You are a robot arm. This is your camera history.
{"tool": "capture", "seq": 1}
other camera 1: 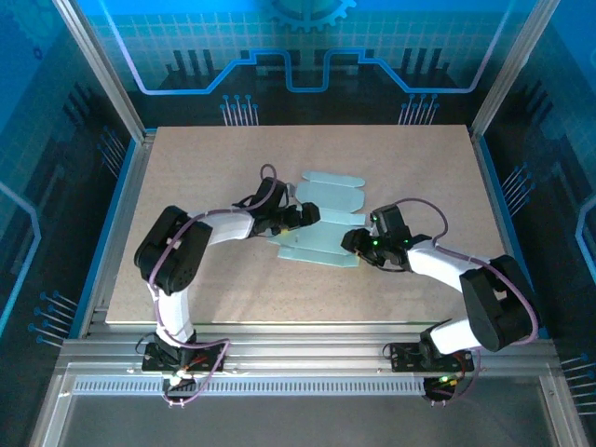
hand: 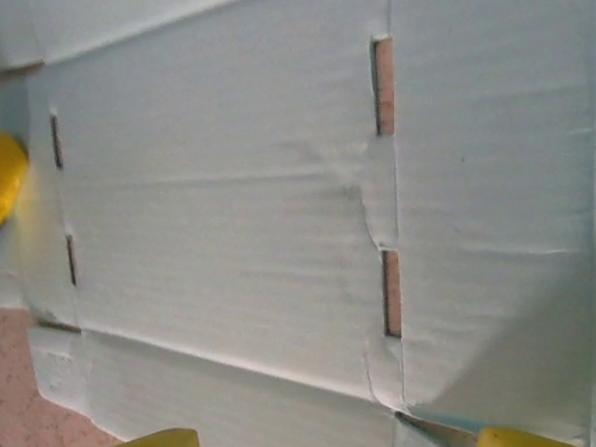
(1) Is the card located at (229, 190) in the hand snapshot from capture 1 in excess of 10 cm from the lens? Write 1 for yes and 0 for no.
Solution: 1
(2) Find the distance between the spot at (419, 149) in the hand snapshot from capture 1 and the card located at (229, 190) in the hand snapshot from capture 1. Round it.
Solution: About 6 cm
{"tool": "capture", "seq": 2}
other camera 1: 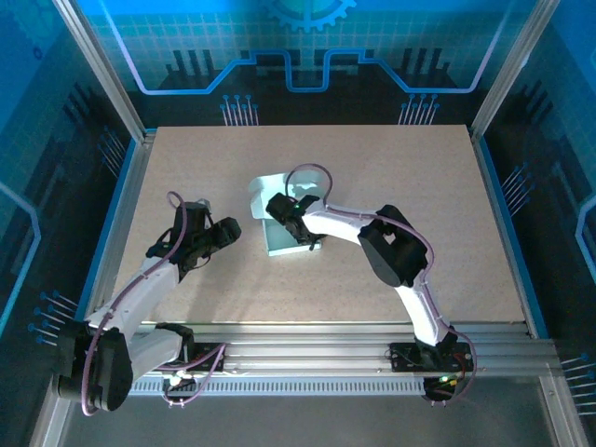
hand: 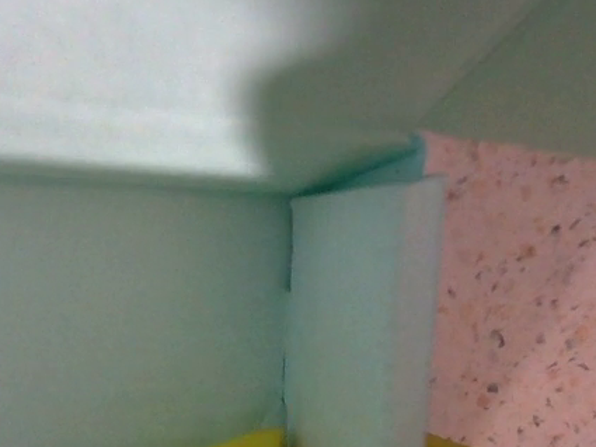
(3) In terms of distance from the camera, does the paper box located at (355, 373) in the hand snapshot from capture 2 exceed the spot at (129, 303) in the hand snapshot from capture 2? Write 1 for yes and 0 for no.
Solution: 0
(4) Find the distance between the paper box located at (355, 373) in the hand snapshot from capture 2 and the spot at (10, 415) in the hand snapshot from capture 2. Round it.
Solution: About 5 cm
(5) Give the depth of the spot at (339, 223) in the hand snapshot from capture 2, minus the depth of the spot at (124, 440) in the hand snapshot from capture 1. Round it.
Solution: -14 cm
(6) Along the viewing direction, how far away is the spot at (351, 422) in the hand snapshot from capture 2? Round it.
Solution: About 6 cm
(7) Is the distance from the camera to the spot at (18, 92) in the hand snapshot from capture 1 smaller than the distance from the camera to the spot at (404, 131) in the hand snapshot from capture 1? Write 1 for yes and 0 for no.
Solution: 0
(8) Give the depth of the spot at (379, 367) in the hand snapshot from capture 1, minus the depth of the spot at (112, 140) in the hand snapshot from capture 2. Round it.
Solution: 5 cm
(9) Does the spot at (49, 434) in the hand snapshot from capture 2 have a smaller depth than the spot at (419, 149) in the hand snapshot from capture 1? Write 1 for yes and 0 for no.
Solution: 1
